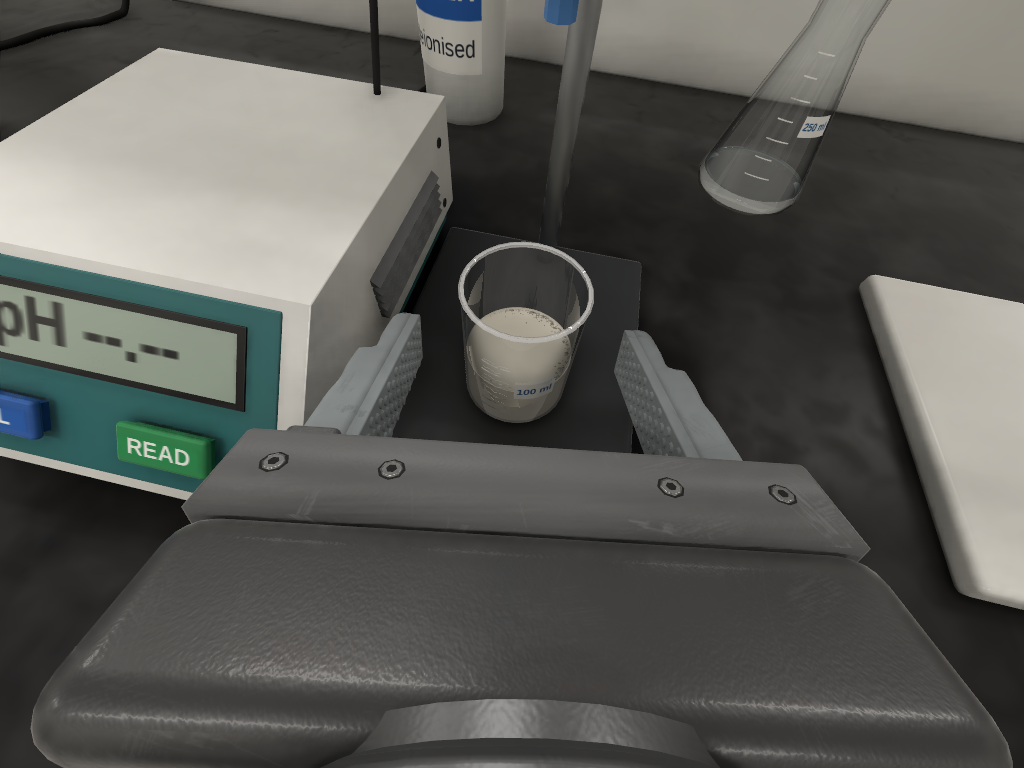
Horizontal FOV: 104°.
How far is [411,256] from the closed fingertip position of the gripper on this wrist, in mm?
90

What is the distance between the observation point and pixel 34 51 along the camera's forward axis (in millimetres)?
390

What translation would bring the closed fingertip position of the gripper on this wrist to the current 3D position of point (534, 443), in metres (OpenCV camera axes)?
(0.007, 0.046, 0.033)

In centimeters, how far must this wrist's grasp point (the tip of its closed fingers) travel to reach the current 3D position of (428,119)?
13.5

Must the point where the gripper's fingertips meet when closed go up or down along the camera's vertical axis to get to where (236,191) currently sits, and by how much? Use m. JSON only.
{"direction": "up", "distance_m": 0.064}

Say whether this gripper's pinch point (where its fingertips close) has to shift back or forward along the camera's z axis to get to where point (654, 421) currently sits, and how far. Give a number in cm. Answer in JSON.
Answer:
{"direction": "back", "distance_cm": 4.4}

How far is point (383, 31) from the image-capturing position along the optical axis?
0.449 metres

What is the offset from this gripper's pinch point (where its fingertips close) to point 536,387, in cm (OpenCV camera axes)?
(0.7, 1.8, 0.6)

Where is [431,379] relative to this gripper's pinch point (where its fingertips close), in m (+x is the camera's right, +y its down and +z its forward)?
(-0.046, 0.014, 0.049)

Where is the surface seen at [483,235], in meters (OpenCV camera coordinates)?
(-0.020, -0.102, 0.274)

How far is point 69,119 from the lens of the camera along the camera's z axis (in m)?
0.186

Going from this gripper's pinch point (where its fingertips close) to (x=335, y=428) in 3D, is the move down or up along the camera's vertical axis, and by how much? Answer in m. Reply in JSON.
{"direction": "down", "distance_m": 0.027}

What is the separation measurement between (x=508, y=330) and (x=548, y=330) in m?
0.020

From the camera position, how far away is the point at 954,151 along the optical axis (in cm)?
39.3

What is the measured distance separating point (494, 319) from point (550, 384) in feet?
0.156

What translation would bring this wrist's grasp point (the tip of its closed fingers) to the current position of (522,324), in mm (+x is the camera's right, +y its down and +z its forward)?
(2, -13, 33)

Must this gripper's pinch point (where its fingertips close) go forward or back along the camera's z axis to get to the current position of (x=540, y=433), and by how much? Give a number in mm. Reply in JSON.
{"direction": "forward", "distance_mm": 36}

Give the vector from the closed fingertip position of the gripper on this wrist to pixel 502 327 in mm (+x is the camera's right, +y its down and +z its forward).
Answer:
(-8, -11, 31)

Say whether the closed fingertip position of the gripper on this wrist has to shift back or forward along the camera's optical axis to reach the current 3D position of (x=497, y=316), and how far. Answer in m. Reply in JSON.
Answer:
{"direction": "forward", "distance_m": 0.034}

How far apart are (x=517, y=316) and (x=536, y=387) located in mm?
46
